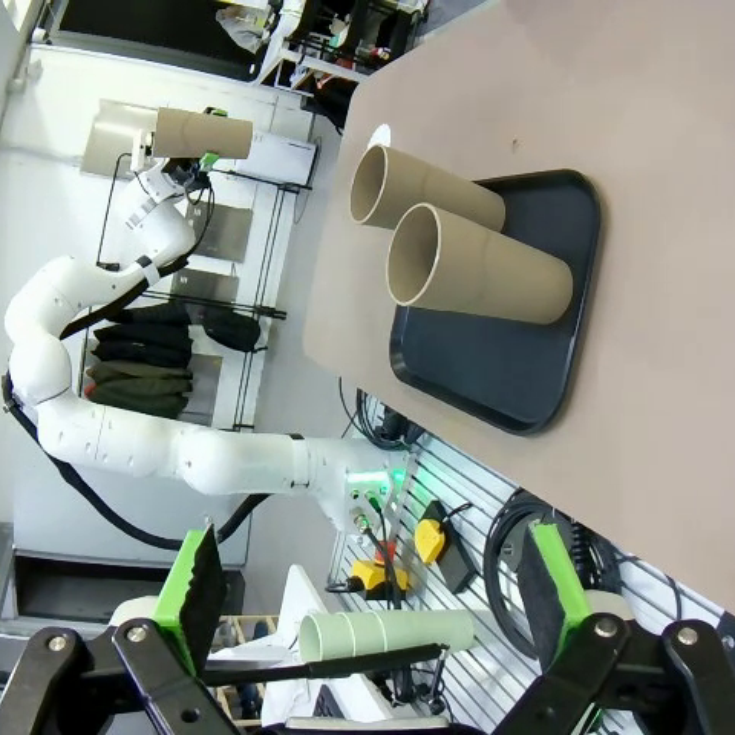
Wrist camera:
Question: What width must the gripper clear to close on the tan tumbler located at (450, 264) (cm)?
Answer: About 7.1 cm.

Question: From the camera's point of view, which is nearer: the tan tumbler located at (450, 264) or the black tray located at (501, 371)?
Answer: The tan tumbler.

